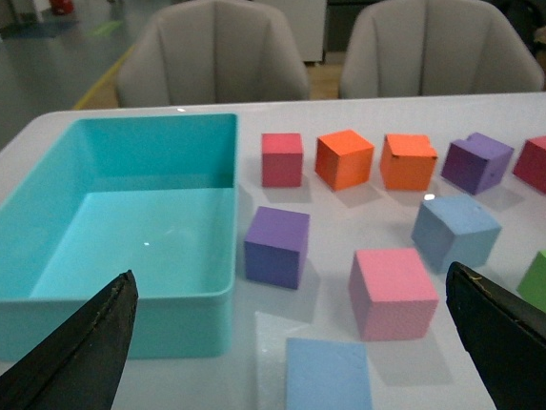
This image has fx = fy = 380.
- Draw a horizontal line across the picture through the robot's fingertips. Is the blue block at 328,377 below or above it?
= below
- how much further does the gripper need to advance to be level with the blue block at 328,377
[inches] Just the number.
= 3.5
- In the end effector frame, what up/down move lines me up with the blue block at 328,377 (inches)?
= down 7.3
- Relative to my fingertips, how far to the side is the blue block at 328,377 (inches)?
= right 2.0
